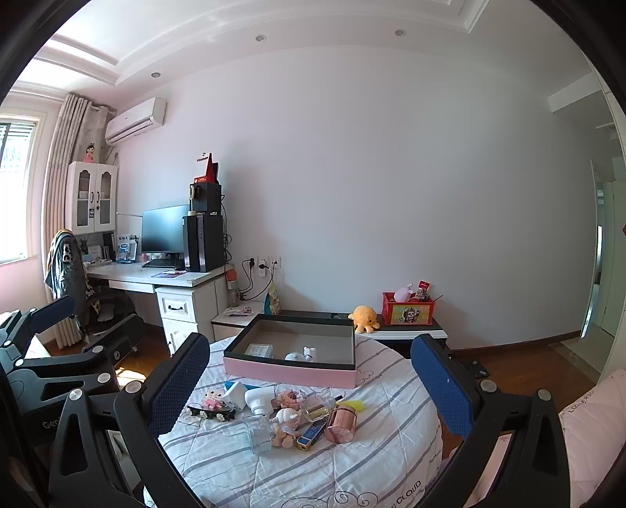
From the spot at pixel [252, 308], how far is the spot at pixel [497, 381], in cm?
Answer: Roughly 191.0 cm.
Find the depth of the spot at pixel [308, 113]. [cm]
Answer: Roughly 153.6 cm.
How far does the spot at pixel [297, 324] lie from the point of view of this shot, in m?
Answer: Roughly 0.687 m.
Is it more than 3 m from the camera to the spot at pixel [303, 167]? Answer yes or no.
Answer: No.
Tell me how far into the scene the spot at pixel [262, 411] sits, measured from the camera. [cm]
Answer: Roughly 34.7 cm.
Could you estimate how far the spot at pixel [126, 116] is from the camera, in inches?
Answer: Roughly 60.9 in.
